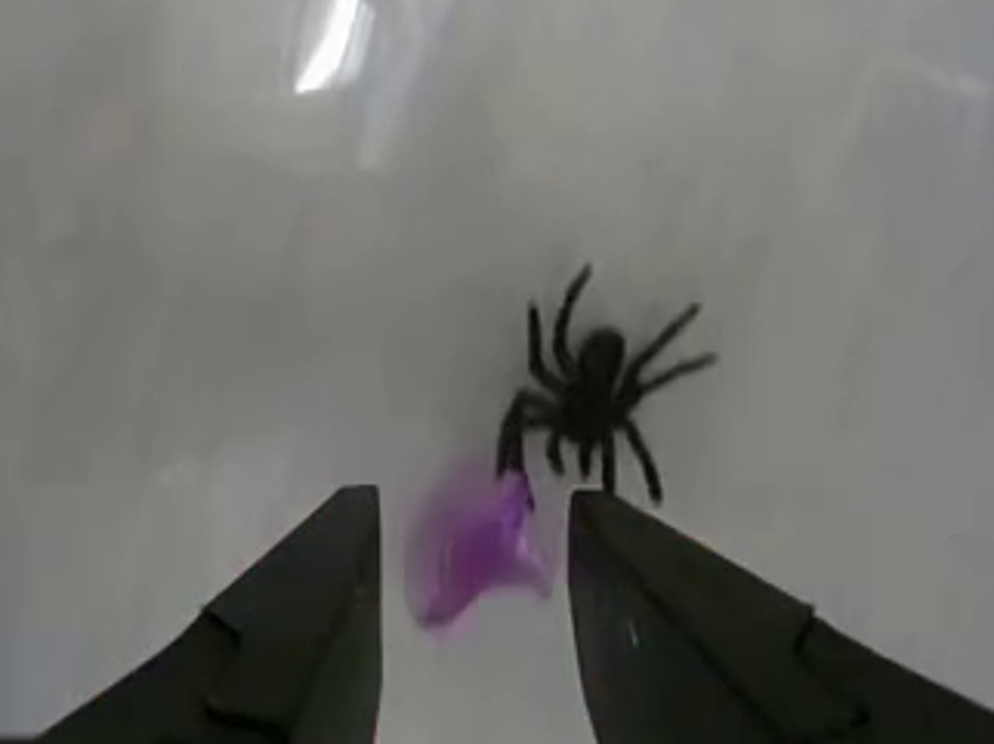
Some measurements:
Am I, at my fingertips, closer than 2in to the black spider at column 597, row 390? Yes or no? yes
